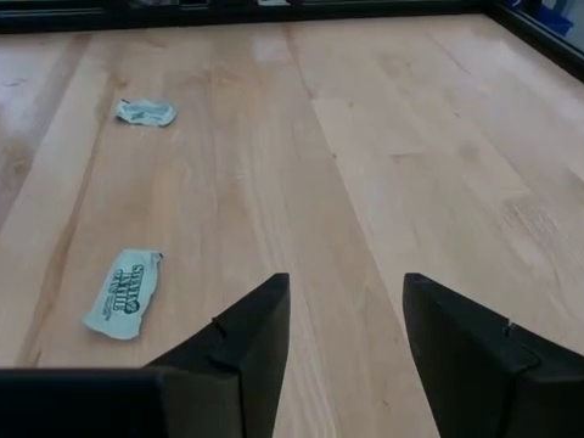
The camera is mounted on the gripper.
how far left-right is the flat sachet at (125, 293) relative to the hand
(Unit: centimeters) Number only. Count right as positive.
-11.3

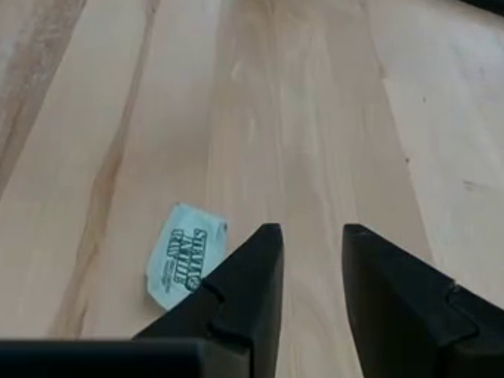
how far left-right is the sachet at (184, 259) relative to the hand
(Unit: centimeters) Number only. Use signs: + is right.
-4.8

